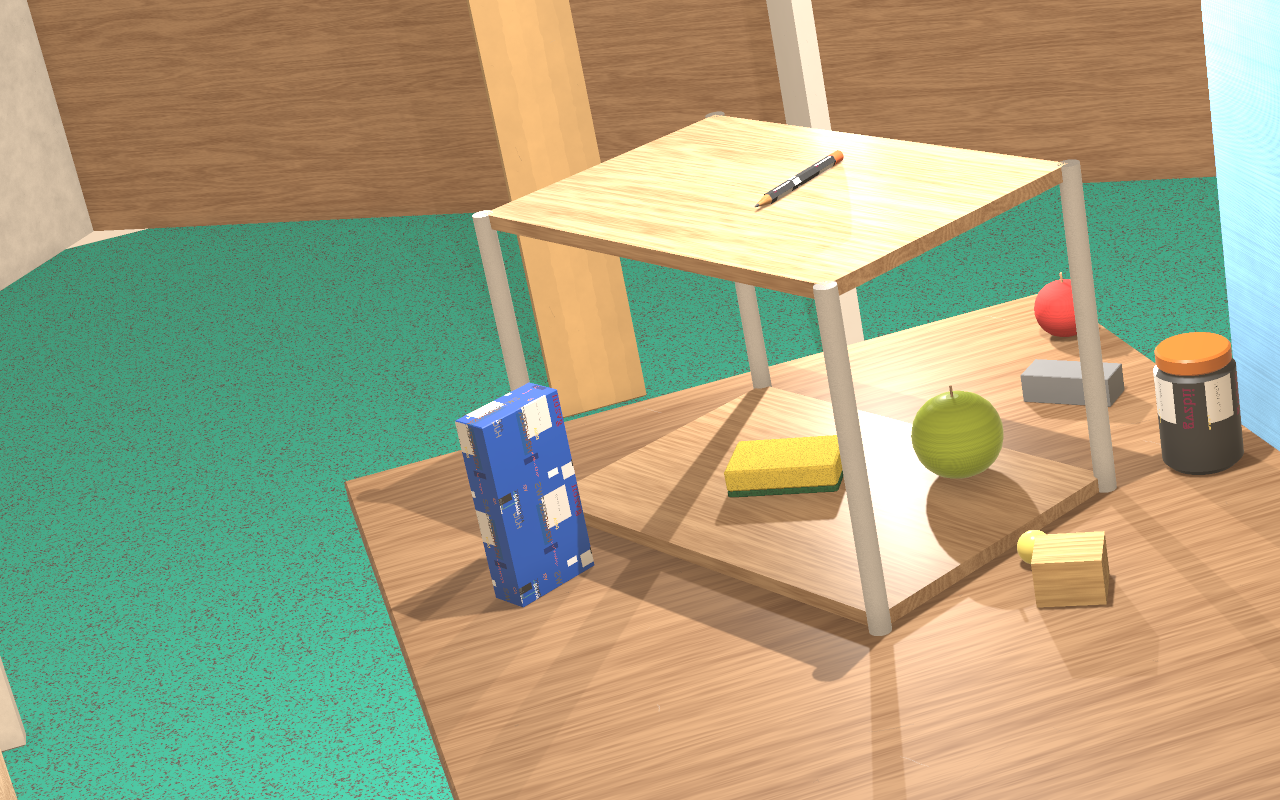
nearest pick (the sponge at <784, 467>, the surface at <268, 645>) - The sponge at <784, 467>.
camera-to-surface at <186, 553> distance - 4.37 m.
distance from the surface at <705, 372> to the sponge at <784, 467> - 2.64 m.
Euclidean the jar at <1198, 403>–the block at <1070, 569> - 0.24 m.
